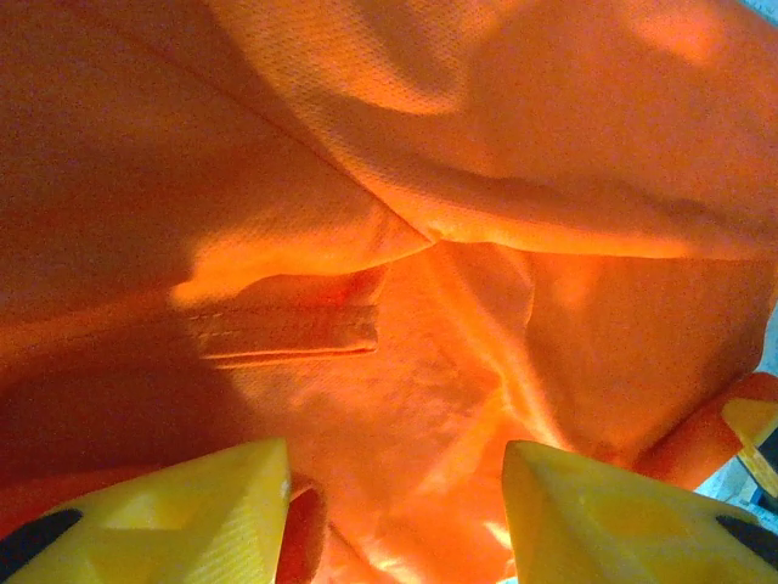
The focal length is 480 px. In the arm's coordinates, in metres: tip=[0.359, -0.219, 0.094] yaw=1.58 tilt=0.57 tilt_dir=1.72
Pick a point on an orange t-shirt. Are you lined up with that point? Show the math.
Orange t-shirt: pixel (401, 237)
Spot straight below the gripper: (282, 335)
Offset right in the image ≈ 0.038 m
Offset up in the image ≈ 0.027 m
Image right, in the arm's axes = (cos(yaw), sin(yaw)) = (cos(1.58), sin(1.58)) = (-0.009, 1.000)
Image up, in the arm's axes = (-sin(yaw), cos(yaw)) = (-1.000, -0.009)
Move = offset right * image right + offset up * image up = 0.038 * (-0.009, 1.000) + 0.027 * (-1.000, -0.009) = (-0.027, 0.038) m
Target = tip + move = (0.359, -0.219) + (-0.027, 0.038) = (0.332, -0.181) m
Distance to move = sqrt((-0.027)^2 + 0.038^2) = 0.047 m
Lined up (within 0.02 m)? 0.047 >= 0.02, so no
